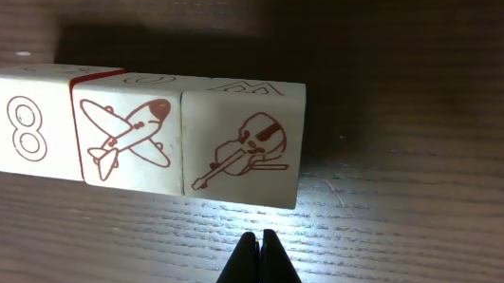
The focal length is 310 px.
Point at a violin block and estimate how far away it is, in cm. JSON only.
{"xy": [242, 113], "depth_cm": 7.4}
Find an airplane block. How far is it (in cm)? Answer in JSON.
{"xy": [126, 103], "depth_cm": 7.8}
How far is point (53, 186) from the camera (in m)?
0.129
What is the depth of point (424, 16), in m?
0.089
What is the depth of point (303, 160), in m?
0.108
